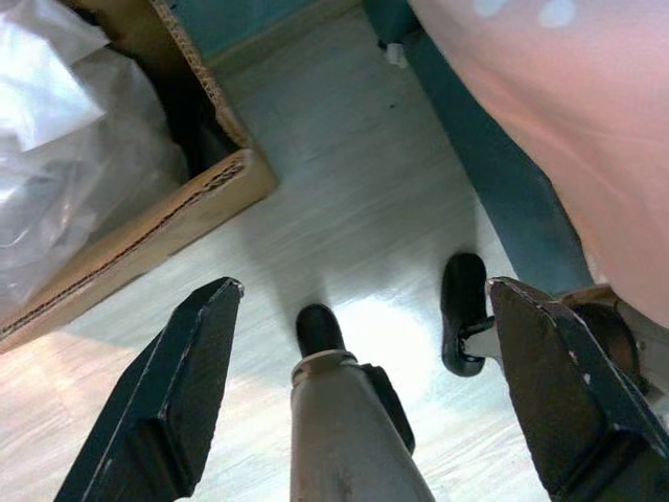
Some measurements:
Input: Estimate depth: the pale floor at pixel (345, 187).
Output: The pale floor at pixel (345, 187) sits 66.5 cm from the camera.
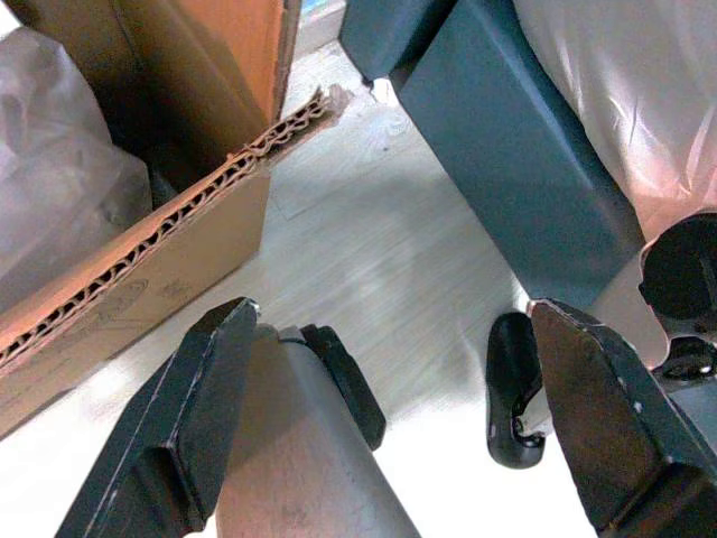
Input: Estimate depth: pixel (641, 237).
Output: Pixel (641, 237) sits 40.7 cm from the camera.
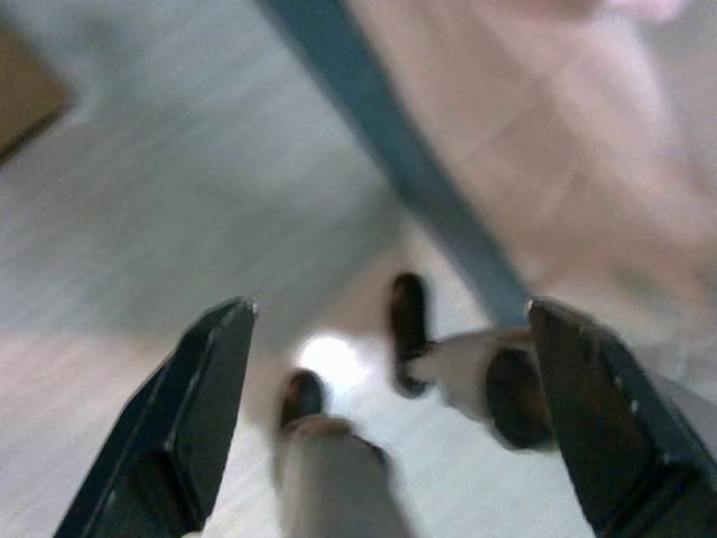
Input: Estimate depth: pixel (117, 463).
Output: Pixel (117, 463) sits 6.3 cm from the camera.
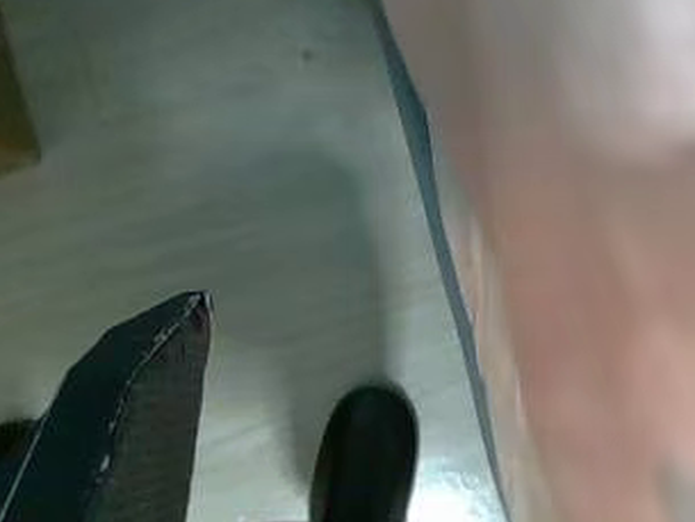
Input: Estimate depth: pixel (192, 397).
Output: Pixel (192, 397) sits 10.7 cm from the camera.
